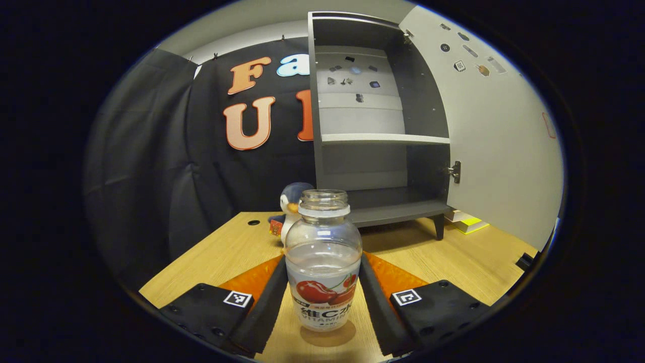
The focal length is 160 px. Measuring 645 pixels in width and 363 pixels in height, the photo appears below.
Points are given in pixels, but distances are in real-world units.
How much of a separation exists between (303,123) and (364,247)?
0.68 m

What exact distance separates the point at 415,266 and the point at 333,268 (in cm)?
34.7

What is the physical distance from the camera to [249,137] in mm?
766

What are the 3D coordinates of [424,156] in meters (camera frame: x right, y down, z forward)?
(0.352, -0.103, 0.460)

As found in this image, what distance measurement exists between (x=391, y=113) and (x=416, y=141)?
0.34 meters

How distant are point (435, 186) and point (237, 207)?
954 millimetres

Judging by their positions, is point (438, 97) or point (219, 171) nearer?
point (438, 97)

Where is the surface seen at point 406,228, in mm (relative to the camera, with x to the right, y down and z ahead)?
(311, 186, 503)

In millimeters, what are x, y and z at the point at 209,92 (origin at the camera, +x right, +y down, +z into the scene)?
(-747, -691, 714)

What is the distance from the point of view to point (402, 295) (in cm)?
6.2

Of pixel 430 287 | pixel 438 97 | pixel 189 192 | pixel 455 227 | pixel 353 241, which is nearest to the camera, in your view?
pixel 430 287

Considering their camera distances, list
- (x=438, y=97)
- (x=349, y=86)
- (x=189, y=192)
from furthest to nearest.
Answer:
(x=189, y=192)
(x=349, y=86)
(x=438, y=97)

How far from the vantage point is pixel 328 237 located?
112 mm

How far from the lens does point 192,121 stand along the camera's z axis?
27.30 inches

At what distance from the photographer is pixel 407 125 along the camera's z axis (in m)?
0.54

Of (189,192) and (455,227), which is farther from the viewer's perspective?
(189,192)

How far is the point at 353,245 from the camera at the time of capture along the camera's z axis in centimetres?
11.4

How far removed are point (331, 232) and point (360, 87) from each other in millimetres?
686

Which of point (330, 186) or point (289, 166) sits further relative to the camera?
point (289, 166)

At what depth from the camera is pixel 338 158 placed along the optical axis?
583mm

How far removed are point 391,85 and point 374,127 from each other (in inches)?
10.89

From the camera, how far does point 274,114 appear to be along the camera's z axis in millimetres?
751

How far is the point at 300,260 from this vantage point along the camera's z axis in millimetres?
107
